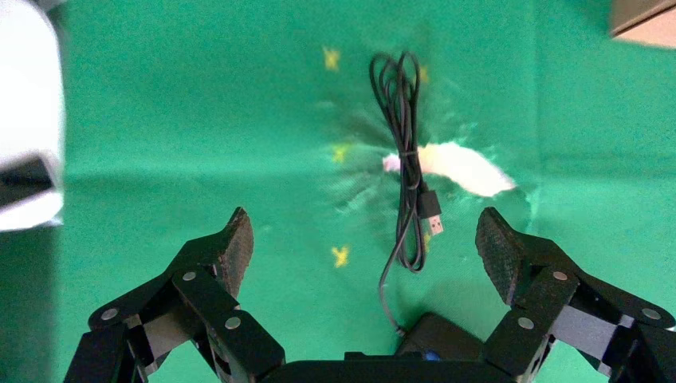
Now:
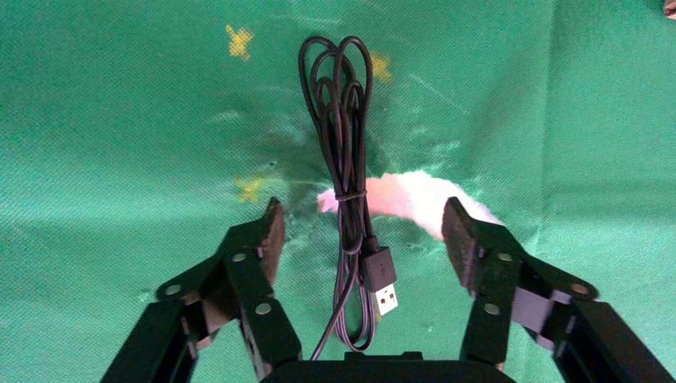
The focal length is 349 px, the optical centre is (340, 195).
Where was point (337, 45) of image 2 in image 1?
[397, 58]
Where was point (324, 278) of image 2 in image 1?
[388, 218]
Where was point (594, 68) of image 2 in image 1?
[566, 72]
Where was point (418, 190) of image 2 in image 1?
[451, 156]
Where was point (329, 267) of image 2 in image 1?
[392, 210]
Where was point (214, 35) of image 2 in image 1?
[315, 52]
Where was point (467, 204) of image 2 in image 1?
[486, 166]
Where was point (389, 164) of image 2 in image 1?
[431, 137]
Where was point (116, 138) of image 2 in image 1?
[255, 118]
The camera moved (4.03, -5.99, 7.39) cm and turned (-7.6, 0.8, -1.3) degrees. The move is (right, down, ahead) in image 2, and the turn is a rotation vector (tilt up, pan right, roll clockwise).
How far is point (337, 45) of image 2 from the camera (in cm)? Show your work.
Match in image 1: (397, 58)
Lens distortion: small
Corrected for the turn = (397, 58) rotated by (7.6, -0.8, 1.3) degrees = (399, 3)
Shift in x = 399 - 337 = 62 px
Pixels from centre = 399 - 340 = 59 px
Depth = (focal length * move right - pixels from centre * move ahead) / shift = (349 * 4.03 - 59 * 7.39) / 62 = (1406.47 - 436.01) / 62 = 970.46 / 62 = 15.7 cm
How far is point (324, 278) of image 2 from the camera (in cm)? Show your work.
Match in image 1: (388, 218)
Lens distortion: small
Corrected for the turn = (388, 218) rotated by (7.6, -0.8, 1.3) degrees = (383, 173)
Shift in y = 173 - 278 = -105 px
Pixels from centre = 173 - 195 = -22 px
Depth = (focal length * move down - pixels from centre * move ahead) / shift = (349 * (-5.99) - (-22) * 7.39) / (-105) = (-2090.51 - (-162.58)) / (-105) = -1927.93 / (-105) = 18.4 cm
